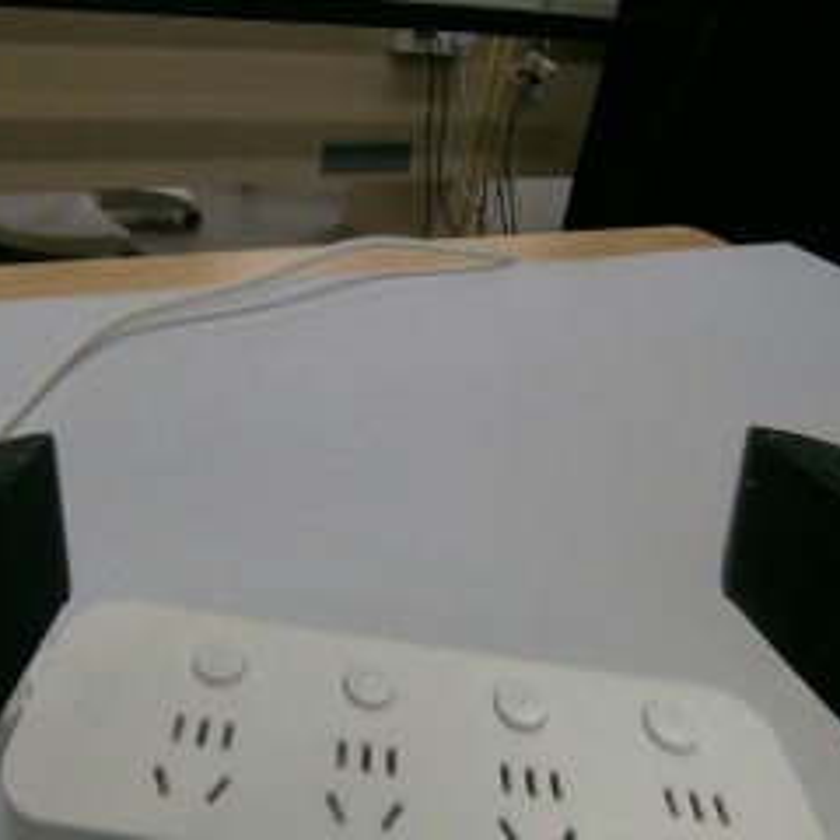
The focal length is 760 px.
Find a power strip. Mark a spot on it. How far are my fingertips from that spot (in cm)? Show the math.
Where the fingertips would meet: pixel (376, 470), depth ≈ 11.4 cm
Power strip: pixel (215, 726), depth ≈ 19.4 cm
Forward = object depth − fingertip depth = 19.4 − 11.4 = 8.0 cm
Right of the fingertips ≈ -3.4 cm
Down from the fingertips ≈ 7.1 cm
Distance = √(forward² + right² + down²) = √(8.0² + (-3.4)² + 7.1²) = 11.2 cm
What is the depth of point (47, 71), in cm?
127.6
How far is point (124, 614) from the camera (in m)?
0.221
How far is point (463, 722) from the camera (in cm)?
20.3
